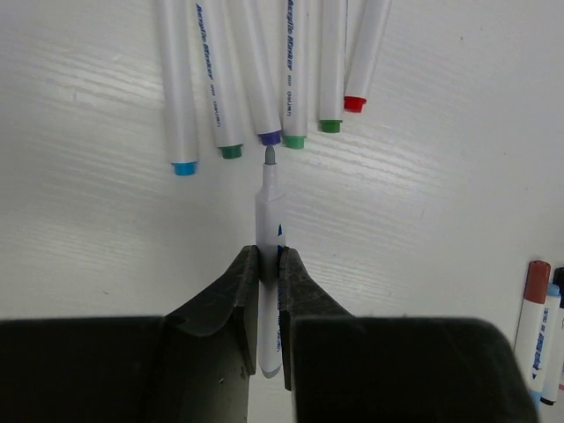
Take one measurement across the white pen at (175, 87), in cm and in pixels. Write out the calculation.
Real size ≈ 1.3 cm
Edges: (163, 88), (191, 86)
Size in the image = sqrt((191 - 163)^2 + (88 - 86)^2) = 28 px
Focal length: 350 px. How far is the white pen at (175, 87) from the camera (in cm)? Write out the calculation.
Distance = focal length * real size / size in the image = 350 * 1.3 / 28 = 16.2 cm
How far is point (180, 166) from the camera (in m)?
0.175
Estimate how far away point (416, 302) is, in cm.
23.9
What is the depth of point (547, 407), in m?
0.301
